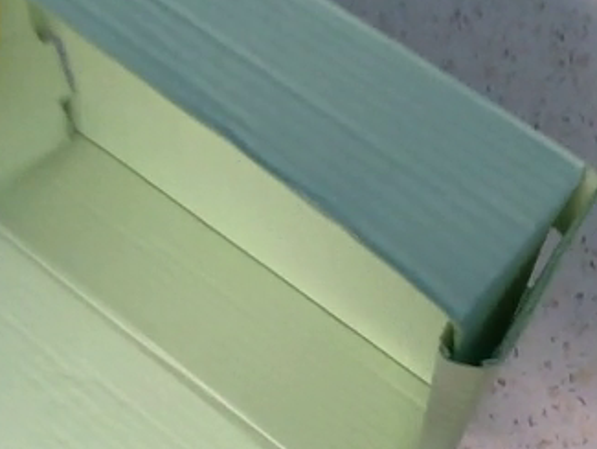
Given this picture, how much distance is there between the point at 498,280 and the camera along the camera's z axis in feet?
0.317

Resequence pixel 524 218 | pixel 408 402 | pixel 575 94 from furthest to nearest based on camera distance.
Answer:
pixel 575 94, pixel 408 402, pixel 524 218

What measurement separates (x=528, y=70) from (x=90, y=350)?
0.171m

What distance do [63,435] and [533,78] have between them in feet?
0.629

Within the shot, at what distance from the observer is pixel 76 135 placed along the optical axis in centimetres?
24.0

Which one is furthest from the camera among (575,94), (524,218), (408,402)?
(575,94)

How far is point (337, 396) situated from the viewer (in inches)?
8.45

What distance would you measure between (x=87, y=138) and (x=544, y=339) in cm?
15.8

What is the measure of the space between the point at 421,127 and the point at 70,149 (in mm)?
158

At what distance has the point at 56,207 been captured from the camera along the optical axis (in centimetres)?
24.2

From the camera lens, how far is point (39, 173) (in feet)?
0.794

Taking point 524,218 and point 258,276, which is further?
point 258,276

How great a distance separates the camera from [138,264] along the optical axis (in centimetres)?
23.5

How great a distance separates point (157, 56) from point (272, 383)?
0.416 feet

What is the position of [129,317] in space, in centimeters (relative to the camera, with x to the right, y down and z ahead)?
(-5.3, 2.9, 23.5)

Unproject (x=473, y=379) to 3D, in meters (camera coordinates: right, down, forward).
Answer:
(0.025, 0.022, 0.099)

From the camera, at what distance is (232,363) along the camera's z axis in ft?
0.730

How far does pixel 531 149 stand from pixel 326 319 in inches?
4.77

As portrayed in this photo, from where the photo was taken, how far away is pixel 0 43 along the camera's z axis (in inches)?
7.40

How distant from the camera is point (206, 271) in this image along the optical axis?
22.9 centimetres

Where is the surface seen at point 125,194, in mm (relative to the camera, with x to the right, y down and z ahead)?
(-54, -9, 236)

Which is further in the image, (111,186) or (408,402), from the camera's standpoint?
(111,186)

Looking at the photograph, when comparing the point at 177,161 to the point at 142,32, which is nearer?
the point at 142,32
